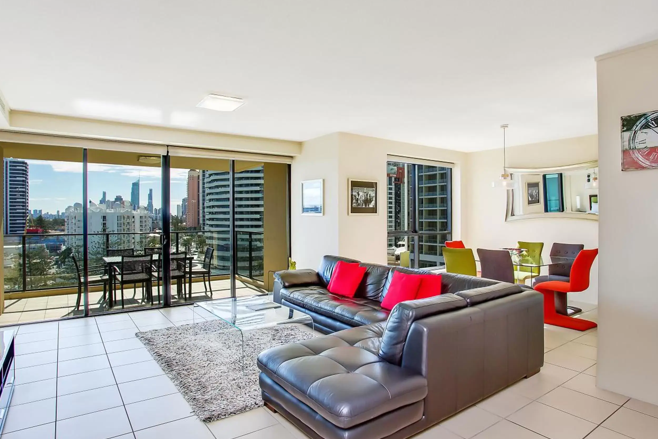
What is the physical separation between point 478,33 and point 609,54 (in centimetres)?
118

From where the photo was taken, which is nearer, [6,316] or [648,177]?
[648,177]

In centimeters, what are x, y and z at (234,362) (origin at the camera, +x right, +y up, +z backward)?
(-86, -129, -357)

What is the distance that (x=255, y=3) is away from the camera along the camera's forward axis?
7.45 ft

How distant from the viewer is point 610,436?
2.43 m

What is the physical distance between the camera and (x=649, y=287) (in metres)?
2.88

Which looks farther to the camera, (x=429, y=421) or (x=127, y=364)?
(x=127, y=364)

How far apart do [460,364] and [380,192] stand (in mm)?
3914

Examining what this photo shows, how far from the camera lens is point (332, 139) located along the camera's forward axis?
19.1 ft

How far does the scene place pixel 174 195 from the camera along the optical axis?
5850 millimetres

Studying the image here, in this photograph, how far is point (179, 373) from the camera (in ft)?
10.9

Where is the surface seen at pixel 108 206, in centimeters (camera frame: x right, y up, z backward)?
(-305, 19, -543)

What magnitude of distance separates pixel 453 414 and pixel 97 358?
126 inches

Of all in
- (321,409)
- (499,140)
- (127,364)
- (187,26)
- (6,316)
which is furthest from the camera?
(499,140)

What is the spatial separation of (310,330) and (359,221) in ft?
6.59

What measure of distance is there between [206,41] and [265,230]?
423 cm

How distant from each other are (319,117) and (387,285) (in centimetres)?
219

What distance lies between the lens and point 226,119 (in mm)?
4955

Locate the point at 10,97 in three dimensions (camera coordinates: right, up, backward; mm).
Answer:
(-3185, 1216, -3910)

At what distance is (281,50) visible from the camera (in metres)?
2.91

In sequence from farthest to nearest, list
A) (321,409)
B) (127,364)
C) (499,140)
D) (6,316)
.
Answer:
(499,140)
(6,316)
(127,364)
(321,409)

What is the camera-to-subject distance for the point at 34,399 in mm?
2887

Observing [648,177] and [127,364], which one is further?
[127,364]
